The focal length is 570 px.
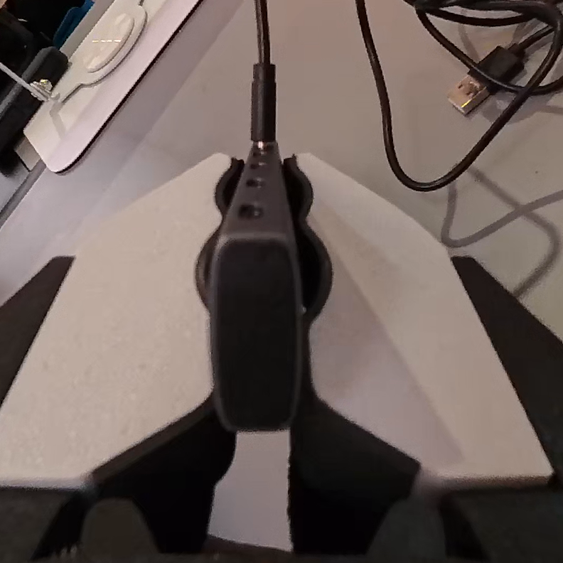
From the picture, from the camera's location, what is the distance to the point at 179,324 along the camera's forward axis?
0.08m

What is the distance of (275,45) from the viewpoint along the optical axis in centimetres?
32.9

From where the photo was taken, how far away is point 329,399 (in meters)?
0.07

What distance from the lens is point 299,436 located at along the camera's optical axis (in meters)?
0.08

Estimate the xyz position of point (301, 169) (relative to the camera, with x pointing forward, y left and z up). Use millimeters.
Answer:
(116, -4, 24)

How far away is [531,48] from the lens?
8.49 inches

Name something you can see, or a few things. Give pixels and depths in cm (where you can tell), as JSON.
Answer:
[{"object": "black hub", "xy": [256, 321], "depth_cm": 6.9}, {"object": "bare plug", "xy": [468, 96], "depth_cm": 22.1}, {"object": "black cable", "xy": [365, 26]}, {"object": "loose coil", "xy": [512, 3], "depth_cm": 20.4}]

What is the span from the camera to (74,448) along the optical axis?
0.07m

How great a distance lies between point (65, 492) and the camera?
65 millimetres

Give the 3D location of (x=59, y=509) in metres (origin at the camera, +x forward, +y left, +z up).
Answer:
(0.064, 0.023, -0.023)

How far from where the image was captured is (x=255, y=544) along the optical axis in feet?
0.68
